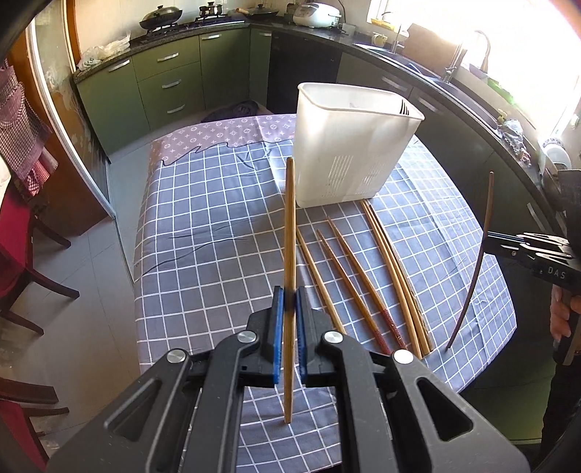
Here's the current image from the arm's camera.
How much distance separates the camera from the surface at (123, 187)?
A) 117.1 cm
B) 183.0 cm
A)
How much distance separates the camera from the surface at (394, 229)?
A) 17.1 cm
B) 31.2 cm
B)
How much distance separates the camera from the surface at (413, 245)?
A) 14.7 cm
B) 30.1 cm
B)
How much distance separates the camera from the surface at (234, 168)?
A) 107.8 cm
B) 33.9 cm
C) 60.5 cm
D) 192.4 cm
B)
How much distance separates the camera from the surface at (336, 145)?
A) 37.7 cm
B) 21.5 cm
B)
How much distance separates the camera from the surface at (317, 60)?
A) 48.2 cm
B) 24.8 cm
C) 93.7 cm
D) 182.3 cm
C)
